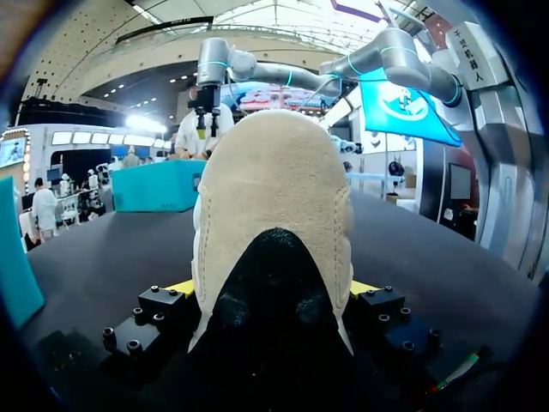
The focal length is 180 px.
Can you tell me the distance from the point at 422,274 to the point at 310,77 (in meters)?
0.764

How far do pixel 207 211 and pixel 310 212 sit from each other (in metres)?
0.041

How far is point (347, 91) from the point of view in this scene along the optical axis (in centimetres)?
451.2

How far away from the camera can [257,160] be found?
0.226 ft

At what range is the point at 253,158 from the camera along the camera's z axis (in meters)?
0.069

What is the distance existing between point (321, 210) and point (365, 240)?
0.227 meters

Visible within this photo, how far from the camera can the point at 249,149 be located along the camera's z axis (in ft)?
0.228

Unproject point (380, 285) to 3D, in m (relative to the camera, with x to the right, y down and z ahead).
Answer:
(0.106, 0.074, 0.145)

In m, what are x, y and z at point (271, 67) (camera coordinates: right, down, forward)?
(-0.005, -0.559, 0.549)

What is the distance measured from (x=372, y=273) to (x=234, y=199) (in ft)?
0.570

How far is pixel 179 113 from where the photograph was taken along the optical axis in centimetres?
544.7

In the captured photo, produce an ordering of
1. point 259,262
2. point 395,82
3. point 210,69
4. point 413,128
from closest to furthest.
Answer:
point 259,262, point 395,82, point 210,69, point 413,128

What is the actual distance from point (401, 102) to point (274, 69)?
1215 millimetres

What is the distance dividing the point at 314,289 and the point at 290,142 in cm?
5.8

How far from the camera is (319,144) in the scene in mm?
72

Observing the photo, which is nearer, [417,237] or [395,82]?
[417,237]

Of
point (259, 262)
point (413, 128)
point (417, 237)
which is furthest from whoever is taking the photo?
point (413, 128)

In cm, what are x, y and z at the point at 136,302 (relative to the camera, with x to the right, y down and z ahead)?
(-12.4, 8.4, 11.4)

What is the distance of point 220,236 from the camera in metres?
0.069

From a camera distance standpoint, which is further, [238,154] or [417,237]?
[417,237]

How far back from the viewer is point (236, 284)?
0.061m

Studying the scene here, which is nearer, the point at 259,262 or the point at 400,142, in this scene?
the point at 259,262

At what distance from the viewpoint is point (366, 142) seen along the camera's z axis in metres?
4.106
